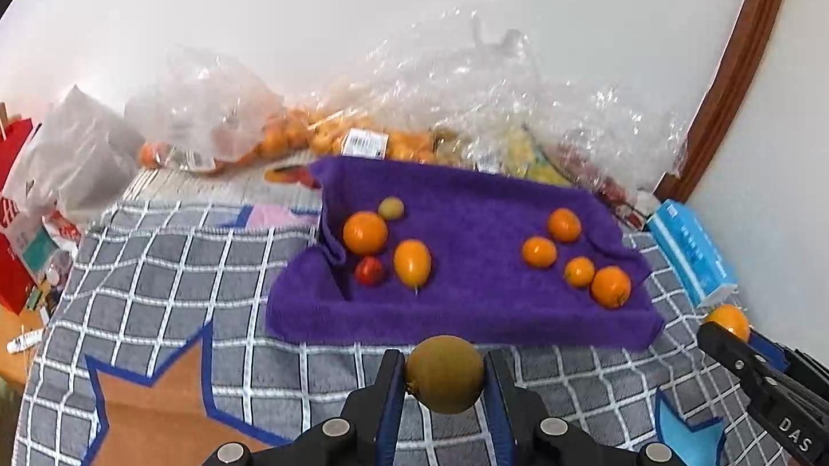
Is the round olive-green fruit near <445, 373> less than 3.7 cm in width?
Yes.

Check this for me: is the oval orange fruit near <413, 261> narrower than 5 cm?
Yes.

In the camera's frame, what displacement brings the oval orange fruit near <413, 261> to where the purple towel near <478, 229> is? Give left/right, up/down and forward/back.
6.3 cm right, 3.8 cm up and 9.0 cm forward.

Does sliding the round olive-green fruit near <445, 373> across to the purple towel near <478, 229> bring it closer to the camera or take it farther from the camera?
Farther.

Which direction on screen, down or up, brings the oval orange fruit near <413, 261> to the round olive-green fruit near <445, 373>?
Down.

